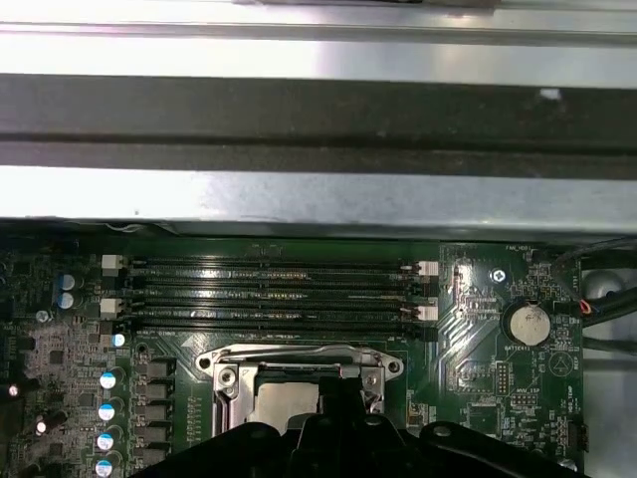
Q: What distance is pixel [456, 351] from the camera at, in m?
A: 0.197 meters
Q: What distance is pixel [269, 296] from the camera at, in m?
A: 0.196 meters
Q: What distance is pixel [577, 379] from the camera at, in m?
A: 0.196 meters
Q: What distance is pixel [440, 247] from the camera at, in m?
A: 0.199 meters
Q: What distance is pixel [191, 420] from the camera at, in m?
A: 0.193 meters
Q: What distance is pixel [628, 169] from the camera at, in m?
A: 0.051 meters
